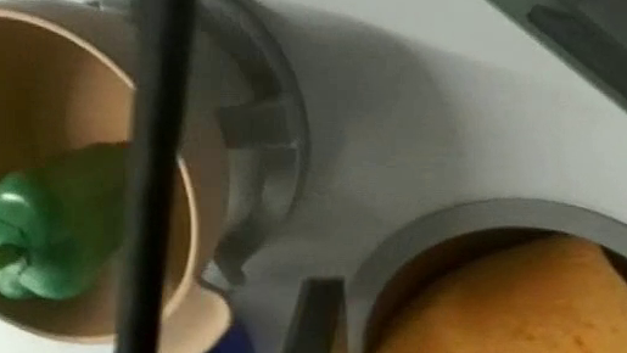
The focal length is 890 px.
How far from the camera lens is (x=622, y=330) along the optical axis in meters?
0.316

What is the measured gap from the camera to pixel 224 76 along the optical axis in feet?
1.123

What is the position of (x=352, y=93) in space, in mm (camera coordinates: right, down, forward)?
(15, -32, 342)

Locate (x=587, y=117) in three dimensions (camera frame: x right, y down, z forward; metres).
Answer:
(0.097, -0.021, 0.308)

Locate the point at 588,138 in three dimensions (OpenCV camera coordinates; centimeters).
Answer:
(9.8, -1.4, 31.1)

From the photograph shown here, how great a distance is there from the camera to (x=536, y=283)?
1.118 feet

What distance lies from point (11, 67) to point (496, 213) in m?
0.182

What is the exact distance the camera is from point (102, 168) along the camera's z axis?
1.073ft

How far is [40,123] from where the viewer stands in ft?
1.162

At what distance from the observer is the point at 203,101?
0.322 metres

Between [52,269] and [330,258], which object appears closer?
[52,269]

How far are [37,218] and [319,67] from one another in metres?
0.113

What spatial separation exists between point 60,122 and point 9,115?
17mm

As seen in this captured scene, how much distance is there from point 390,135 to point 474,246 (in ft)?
0.188

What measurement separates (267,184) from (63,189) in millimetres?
80

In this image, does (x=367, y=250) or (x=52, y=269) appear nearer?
(x=52, y=269)

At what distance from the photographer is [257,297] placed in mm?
395

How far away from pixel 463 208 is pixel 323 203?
5.8 cm

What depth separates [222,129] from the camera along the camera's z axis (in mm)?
336

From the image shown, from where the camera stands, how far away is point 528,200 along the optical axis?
32.9cm
